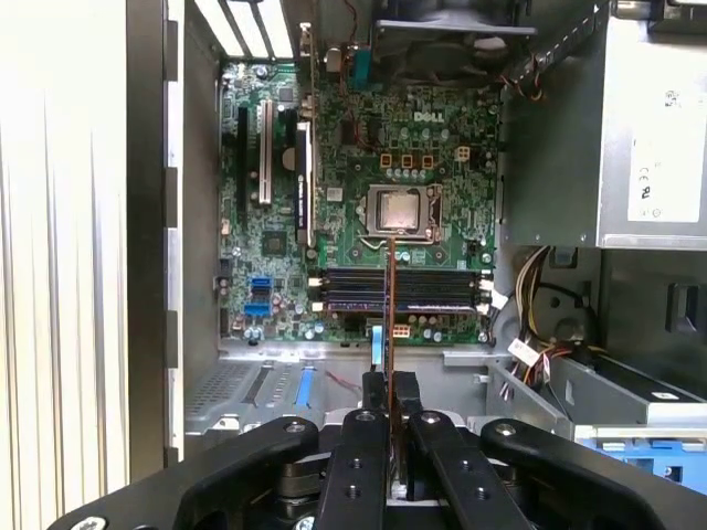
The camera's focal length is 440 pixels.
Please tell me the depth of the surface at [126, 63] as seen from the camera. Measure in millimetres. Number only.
221
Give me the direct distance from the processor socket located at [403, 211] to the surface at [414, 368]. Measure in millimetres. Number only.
149
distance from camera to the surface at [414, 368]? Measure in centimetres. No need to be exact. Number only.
42
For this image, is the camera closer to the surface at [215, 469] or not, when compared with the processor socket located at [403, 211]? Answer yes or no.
Yes.
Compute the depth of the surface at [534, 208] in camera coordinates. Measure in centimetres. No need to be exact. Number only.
33
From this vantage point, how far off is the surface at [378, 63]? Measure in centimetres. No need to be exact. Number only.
30
